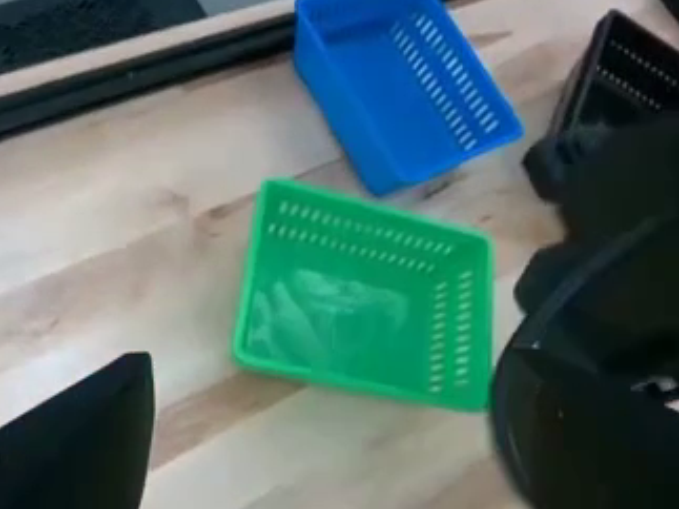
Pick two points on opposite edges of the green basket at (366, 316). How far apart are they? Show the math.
Physical span ≈ 15.5 cm
Opposite edges: (246, 272), (490, 317)
Span in pixels = √((490 - 246)² + (317 - 272)²) = 248 px
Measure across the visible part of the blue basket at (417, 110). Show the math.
Physical span ≈ 12.0 cm
Opposite edges: (326, 116), (462, 35)
Span in pixels = √((462 - 326)² + (116 - 35)²) = 158 px
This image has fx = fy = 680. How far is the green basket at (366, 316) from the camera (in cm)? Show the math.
Distance = focal length × physical span / span in pixels = 680 × 15.5 / 248 = 42.5 cm
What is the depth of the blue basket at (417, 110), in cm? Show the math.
Distance = focal length × physical span / span in pixels = 680 × 12.0 / 158 = 51.6 cm
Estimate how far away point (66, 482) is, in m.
0.071
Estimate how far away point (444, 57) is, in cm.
51.5
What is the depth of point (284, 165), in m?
0.487
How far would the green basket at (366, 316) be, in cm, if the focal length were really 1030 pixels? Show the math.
Distance = focal length × physical span / span in pixels = 1030 × 15.5 / 248 = 64.4 cm
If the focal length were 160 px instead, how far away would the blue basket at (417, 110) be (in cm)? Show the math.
Distance = focal length × physical span / span in pixels = 160 × 12.0 / 158 = 12.2 cm
